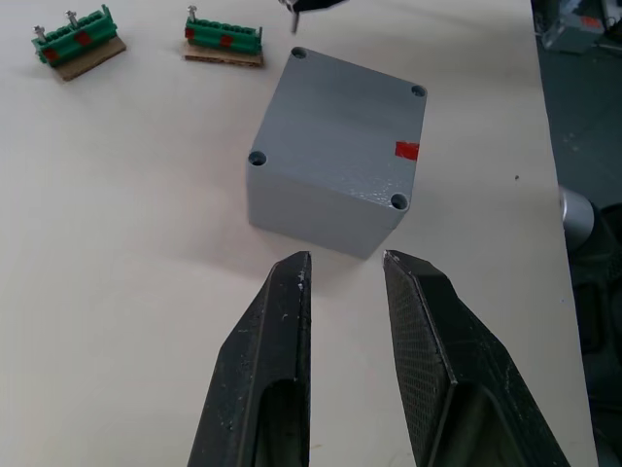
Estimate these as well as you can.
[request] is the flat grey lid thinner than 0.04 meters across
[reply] No.
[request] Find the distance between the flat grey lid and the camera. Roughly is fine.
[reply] 0.18 meters.
